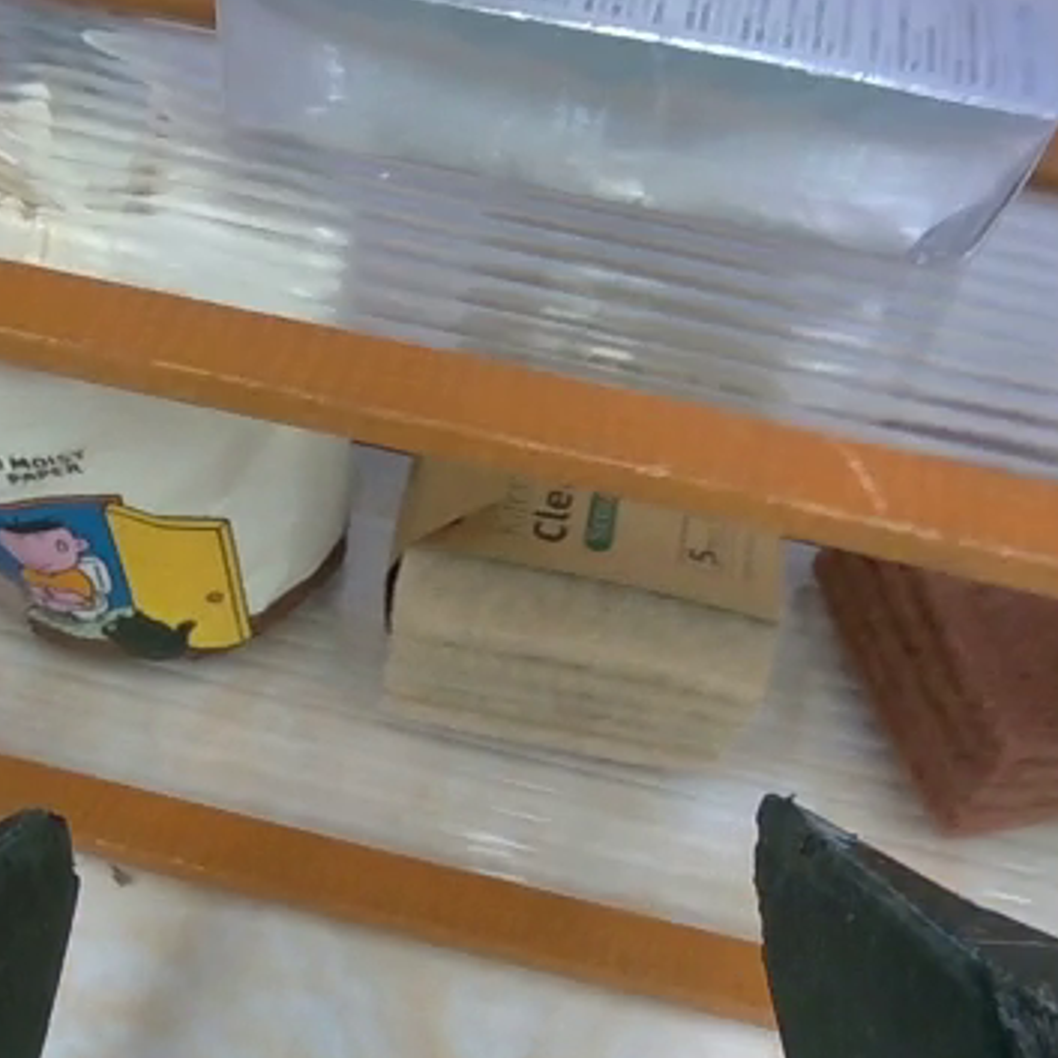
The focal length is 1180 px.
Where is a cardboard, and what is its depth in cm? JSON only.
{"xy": [466, 511], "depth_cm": 30.1}
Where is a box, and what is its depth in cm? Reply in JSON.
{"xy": [825, 100], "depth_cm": 22.2}
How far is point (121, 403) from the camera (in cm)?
25.8
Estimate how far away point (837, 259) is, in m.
0.249
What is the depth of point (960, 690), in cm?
30.1
